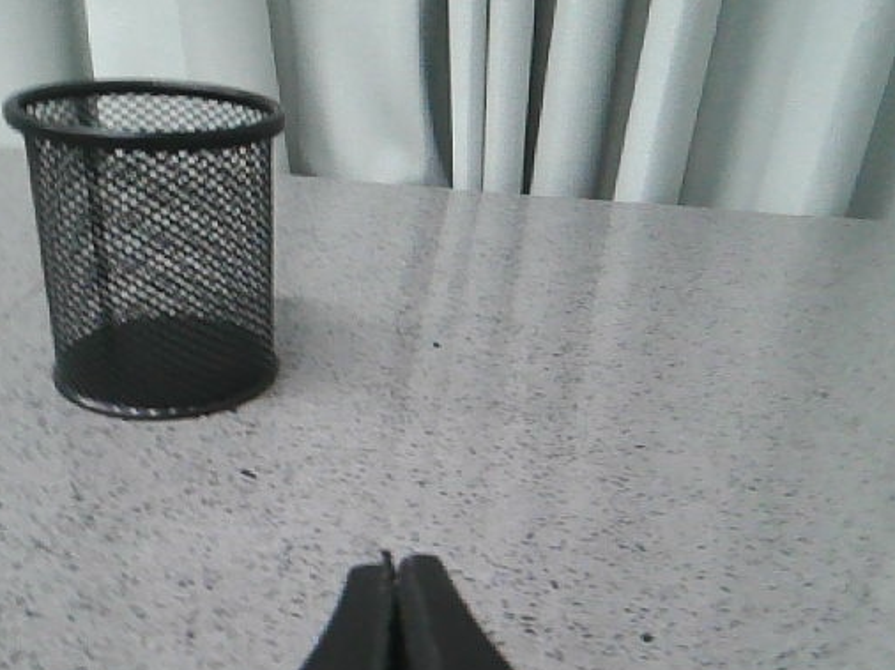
(1) To grasp the bucket at (x=154, y=248), what opening width is needed, in centimetres?
Solution: 7.4
(2) What is the longest dimension of the bucket at (x=154, y=248), in centimetres?
Solution: 12.6
